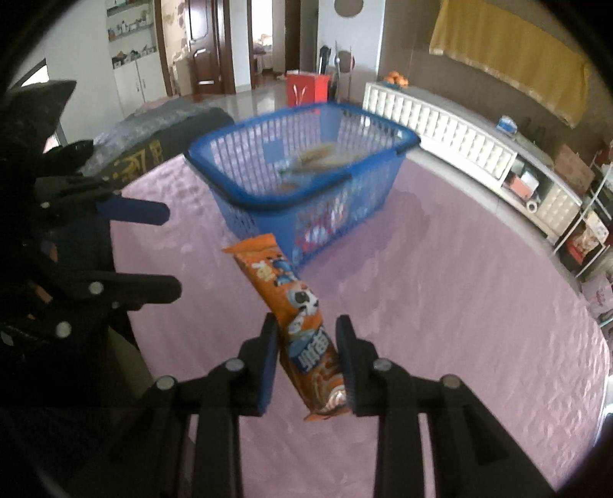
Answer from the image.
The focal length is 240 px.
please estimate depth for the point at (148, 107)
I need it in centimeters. Roughly 81.7 cm.
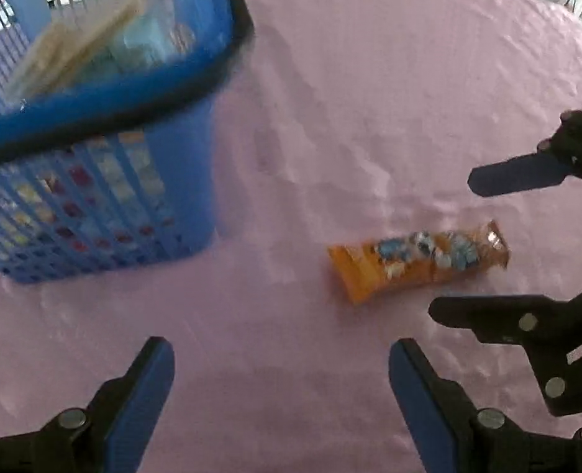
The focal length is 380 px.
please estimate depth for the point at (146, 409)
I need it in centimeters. Roughly 8.7 cm.
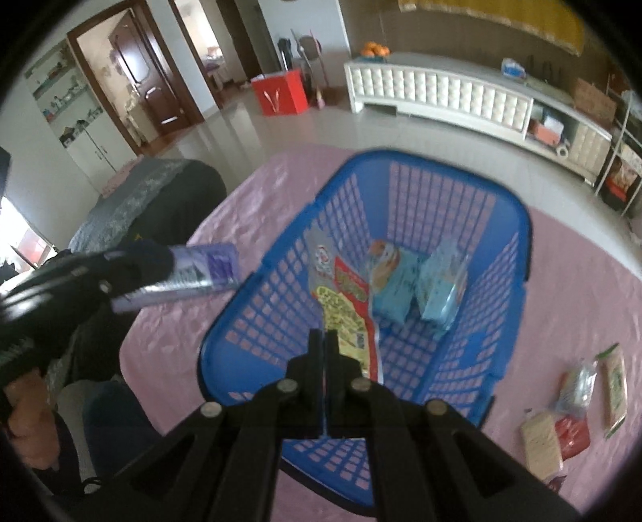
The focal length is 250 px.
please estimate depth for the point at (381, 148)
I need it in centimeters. Roughly 21.3 cm.
